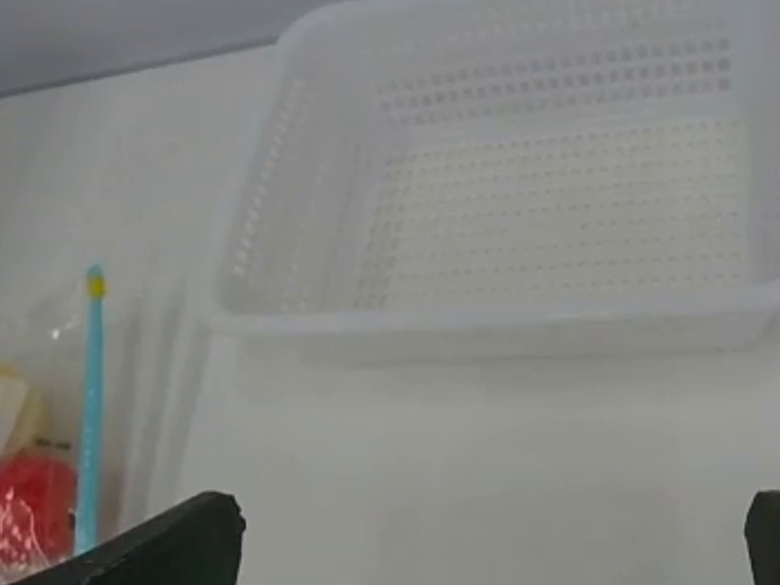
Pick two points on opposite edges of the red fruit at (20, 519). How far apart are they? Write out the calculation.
True span ≈ 6.8 cm
Edge pixels: (17, 563), (26, 453)
Span in pixels = √((26 - 17)² + (563 - 453)²) = 110 px
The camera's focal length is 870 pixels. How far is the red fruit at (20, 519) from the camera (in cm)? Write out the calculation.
Distance from the camera = focal length × true span / span in pixels = 870 × 6.8 / 110 = 53.8 cm
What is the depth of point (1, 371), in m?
0.57
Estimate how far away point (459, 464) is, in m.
0.51
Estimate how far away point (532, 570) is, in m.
0.47
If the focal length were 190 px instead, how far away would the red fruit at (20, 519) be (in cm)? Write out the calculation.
Distance from the camera = focal length × true span / span in pixels = 190 × 6.8 / 110 = 11.7 cm
